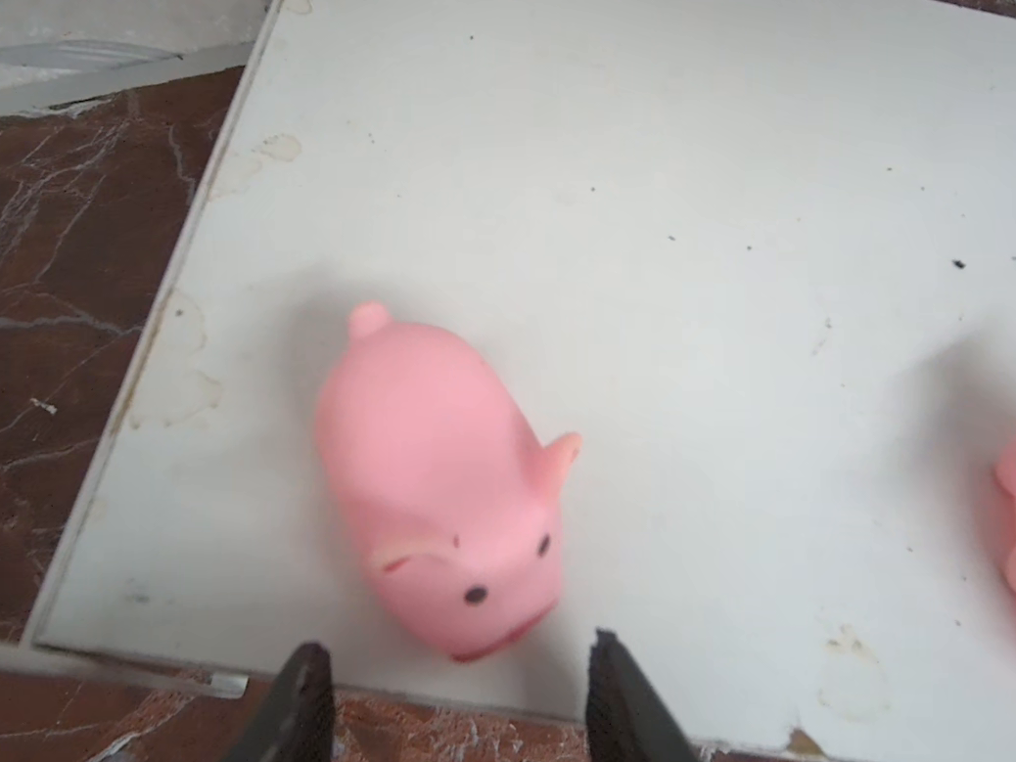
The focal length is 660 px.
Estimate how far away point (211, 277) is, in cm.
12.6
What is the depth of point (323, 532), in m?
0.107
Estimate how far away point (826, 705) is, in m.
0.105
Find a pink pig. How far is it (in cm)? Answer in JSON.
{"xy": [446, 482], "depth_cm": 8.7}
